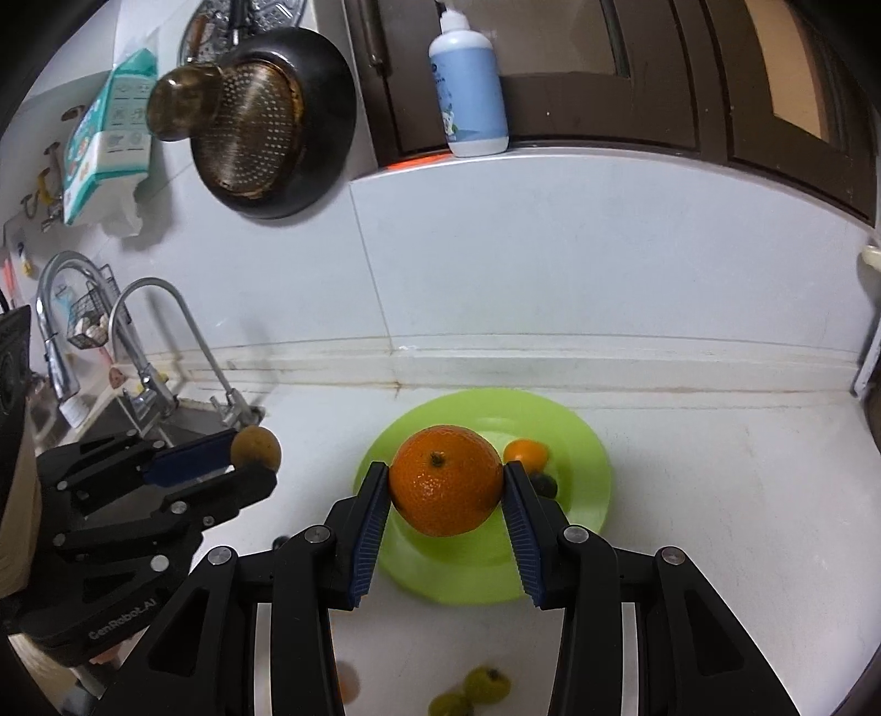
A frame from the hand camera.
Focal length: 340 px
Input: If this photo were flipped horizontally, which side of the kiwi would the large orange at pixel 446,481 appear on, left or right?
Output: left
Input: If this photo were flipped vertically, which side of the kiwi would the large orange at pixel 446,481 appear on, left or right?
Output: right
